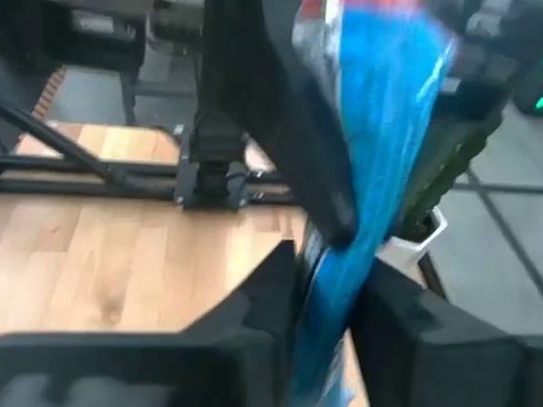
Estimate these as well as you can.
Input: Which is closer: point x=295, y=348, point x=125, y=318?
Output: point x=295, y=348
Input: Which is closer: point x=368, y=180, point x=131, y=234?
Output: point x=368, y=180
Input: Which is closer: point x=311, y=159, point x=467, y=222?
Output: point x=311, y=159
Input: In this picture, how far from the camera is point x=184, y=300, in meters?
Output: about 0.533 m
